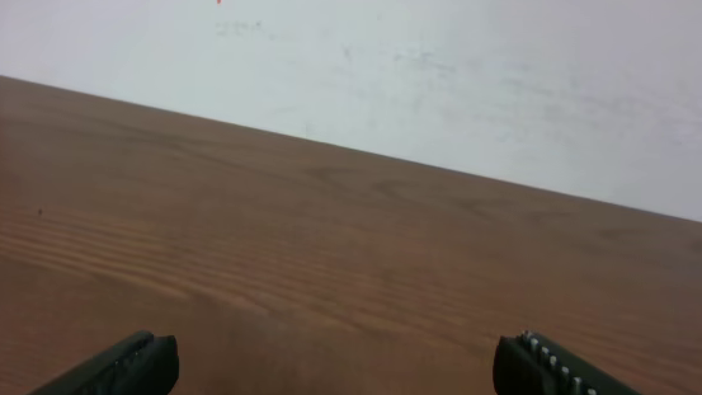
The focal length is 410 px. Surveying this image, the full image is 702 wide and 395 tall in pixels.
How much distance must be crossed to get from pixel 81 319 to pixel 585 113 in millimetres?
635

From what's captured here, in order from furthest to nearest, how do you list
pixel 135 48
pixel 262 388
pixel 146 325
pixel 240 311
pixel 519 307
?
pixel 135 48 → pixel 519 307 → pixel 240 311 → pixel 146 325 → pixel 262 388

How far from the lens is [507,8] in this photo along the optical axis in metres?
0.53

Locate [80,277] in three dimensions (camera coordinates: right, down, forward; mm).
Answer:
(-208, 62, 308)

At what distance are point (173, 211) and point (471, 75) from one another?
1.369ft

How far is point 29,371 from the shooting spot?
240mm

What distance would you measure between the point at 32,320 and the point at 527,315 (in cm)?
39.5

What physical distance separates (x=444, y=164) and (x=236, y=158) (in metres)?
0.31

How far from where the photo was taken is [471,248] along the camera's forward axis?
1.505 ft

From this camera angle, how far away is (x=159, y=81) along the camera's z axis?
0.59m

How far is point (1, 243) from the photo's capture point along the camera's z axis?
1.054 ft

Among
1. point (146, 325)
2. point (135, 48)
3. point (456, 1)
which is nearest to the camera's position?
point (146, 325)

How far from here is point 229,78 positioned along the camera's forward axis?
1.906 feet

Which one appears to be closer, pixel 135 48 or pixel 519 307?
pixel 519 307

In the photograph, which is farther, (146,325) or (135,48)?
(135,48)

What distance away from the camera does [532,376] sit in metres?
0.09

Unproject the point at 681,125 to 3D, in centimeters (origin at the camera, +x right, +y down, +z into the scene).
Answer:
(46.3, -10.1, 58.9)

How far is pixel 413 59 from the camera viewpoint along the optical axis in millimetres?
560

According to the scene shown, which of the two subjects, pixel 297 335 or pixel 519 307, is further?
pixel 519 307

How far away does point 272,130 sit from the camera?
61.5 centimetres

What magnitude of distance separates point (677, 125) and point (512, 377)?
26.07 inches

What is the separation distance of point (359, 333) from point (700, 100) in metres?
0.58

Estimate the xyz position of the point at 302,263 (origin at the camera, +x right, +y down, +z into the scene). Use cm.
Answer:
(-4.4, 6.1, 37.7)
